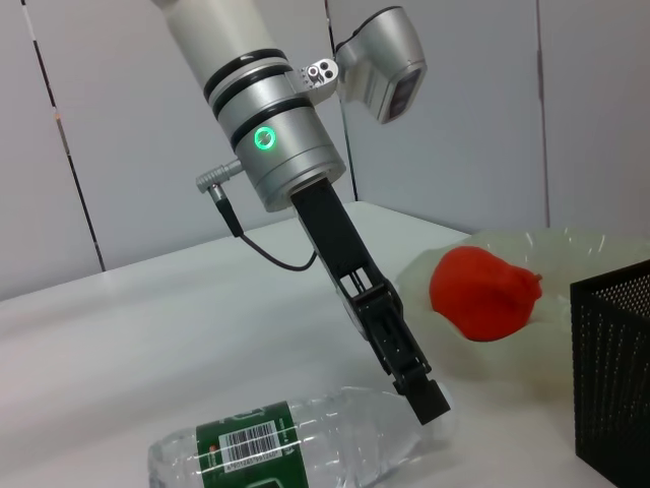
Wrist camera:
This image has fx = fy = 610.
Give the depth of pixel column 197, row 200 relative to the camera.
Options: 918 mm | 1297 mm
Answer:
918 mm
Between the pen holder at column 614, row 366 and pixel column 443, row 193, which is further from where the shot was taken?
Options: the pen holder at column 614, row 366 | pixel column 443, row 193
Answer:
pixel column 443, row 193
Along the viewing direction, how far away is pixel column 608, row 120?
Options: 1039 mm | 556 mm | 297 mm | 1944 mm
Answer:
556 mm
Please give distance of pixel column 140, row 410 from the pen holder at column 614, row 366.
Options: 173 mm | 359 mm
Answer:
359 mm
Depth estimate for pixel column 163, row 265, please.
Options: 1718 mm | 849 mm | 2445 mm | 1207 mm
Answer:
849 mm
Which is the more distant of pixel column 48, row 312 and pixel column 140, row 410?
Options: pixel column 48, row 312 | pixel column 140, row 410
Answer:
pixel column 48, row 312
